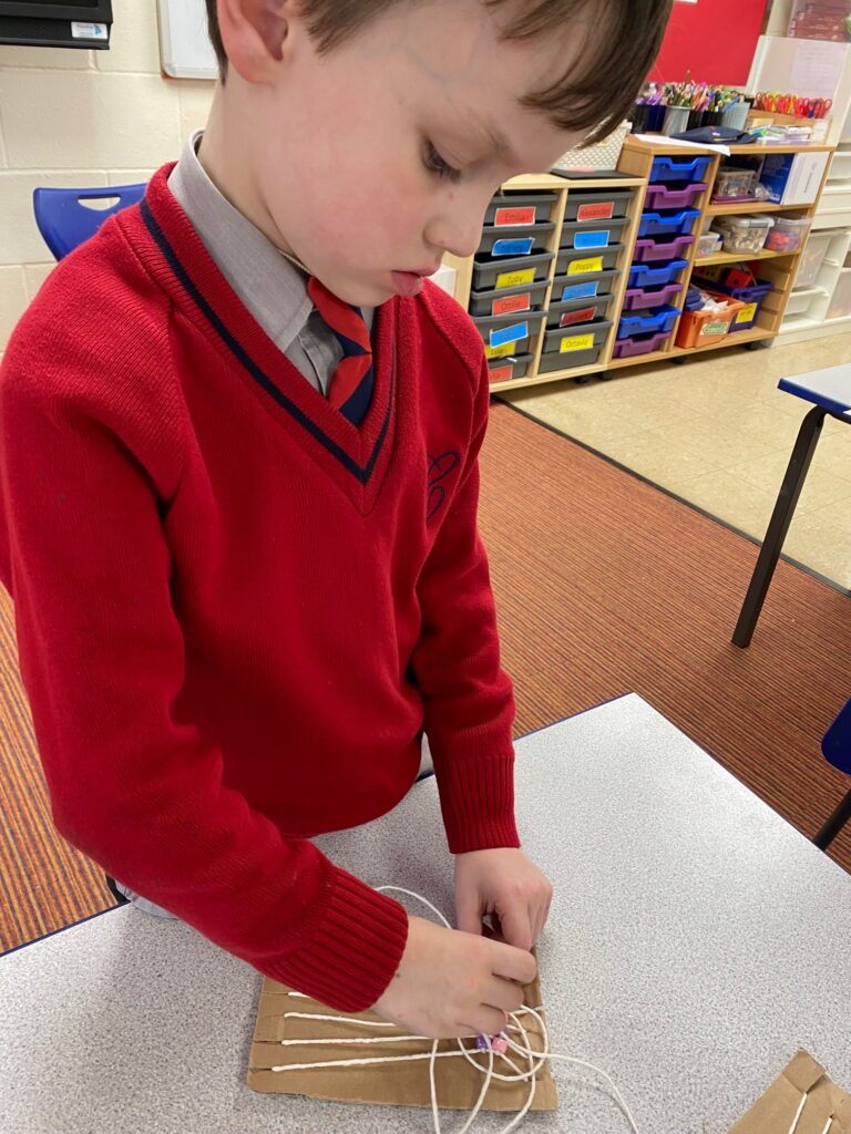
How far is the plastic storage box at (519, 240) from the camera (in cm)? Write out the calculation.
Opposite edges: (479, 243), (550, 239)
Physical size: about 24.0 cm
Size in the image = sqrt((550 - 479)^2 + (243 - 239)^2) = 71 px
Focal length: about 830 px
Distance from the camera = focal length * physical size / size in the image = 830 * 24.0 / 71 = 280.6 cm
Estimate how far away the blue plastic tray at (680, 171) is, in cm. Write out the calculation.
Opposite edges: (650, 169), (706, 169)
Physical size: about 21.5 cm
Size in the image = 706 - 650 = 56 px
Distance from the camera = focal length * physical size / size in the image = 830 * 21.5 / 56 = 318.7 cm
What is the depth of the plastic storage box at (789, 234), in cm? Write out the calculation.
Opposite edges: (767, 234), (807, 234)
Physical size: about 17.9 cm
Size in the image = 807 - 767 = 40 px
Distance from the camera = focal length * physical size / size in the image = 830 * 17.9 / 40 = 371.4 cm
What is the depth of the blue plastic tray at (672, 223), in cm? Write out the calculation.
Opposite edges: (639, 224), (696, 220)
Physical size: about 22.5 cm
Size in the image = sqrt((696 - 639)^2 + (224 - 220)^2) = 57 px
Distance from the camera = focal length * physical size / size in the image = 830 * 22.5 / 57 = 327.6 cm
